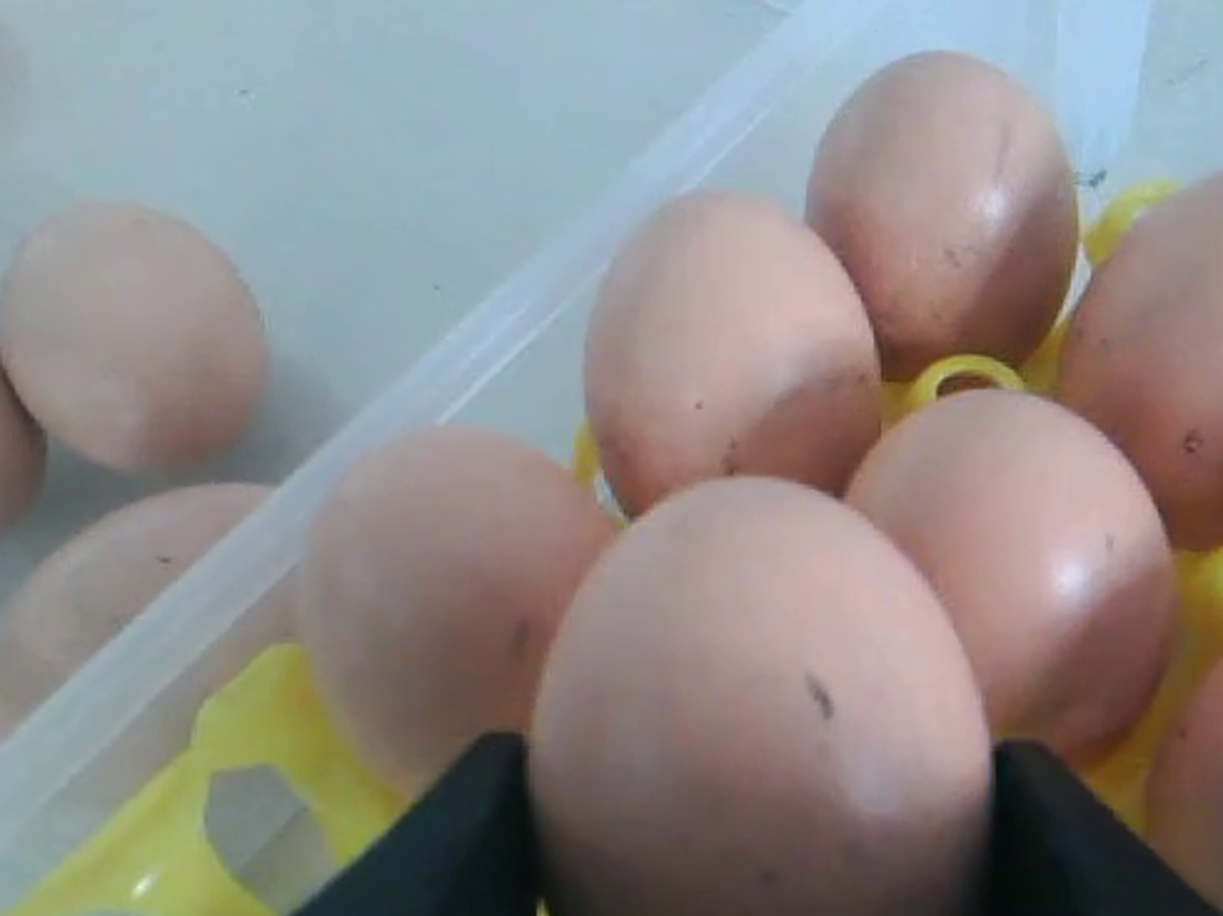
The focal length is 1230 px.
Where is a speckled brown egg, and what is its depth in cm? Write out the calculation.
Position in the image: (942, 198)
Opposite edges: (882, 71), (1023, 357)
Apparent size = sqrt((1023 - 882)^2 + (357 - 71)^2) = 319 px
True size ≈ 4.8 cm
Depth = focal length * true size / apparent size = 1230 * 4.8 / 319 = 18.5 cm
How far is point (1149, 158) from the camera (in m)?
0.262
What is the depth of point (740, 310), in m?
0.160
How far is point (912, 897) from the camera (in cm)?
9.7
